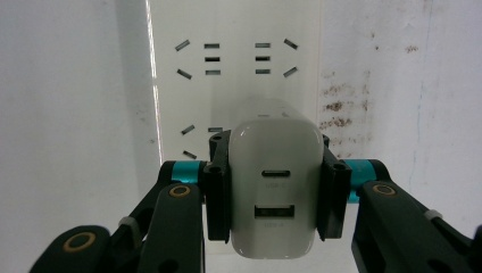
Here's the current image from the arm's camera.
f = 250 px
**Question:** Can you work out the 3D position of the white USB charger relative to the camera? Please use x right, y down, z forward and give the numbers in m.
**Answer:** (0.011, 0.017, 0.082)

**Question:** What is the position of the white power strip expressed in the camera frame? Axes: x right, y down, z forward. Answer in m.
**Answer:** (-0.002, -0.031, 0.125)

